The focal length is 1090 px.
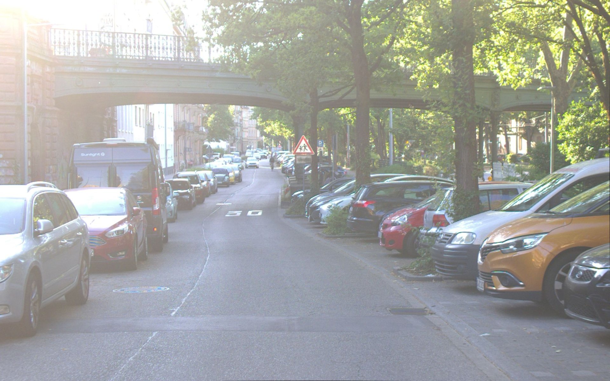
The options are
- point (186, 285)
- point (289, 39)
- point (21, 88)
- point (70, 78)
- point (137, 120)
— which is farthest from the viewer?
point (137, 120)

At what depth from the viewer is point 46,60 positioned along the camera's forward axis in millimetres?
42049

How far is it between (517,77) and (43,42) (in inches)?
938

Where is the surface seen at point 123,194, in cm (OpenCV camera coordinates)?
(-330, 15, 2002)

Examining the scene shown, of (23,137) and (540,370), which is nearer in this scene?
(540,370)

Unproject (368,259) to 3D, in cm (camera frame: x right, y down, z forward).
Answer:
(129, 143, 2151)

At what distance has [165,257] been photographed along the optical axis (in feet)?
75.9

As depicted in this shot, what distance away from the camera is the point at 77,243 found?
1233cm

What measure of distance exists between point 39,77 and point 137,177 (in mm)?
18377

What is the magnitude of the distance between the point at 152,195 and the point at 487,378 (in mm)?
16045

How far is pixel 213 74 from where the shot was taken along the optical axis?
160 feet

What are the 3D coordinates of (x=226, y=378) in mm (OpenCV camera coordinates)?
(-593, 1472, 8415)

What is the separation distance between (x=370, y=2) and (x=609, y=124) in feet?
45.5

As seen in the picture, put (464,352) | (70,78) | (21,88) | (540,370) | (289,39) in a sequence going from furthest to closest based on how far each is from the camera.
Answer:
(70,78)
(21,88)
(289,39)
(464,352)
(540,370)

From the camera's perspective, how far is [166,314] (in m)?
12.3

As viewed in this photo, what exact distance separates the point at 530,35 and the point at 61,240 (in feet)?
87.0

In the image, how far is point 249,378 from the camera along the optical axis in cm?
843

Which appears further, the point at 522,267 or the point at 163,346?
the point at 522,267

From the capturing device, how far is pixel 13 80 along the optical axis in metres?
39.0

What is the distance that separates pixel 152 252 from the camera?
2159 cm

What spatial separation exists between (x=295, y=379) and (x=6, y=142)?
107 ft

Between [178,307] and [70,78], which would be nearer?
[178,307]

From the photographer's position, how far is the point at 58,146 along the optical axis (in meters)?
43.6
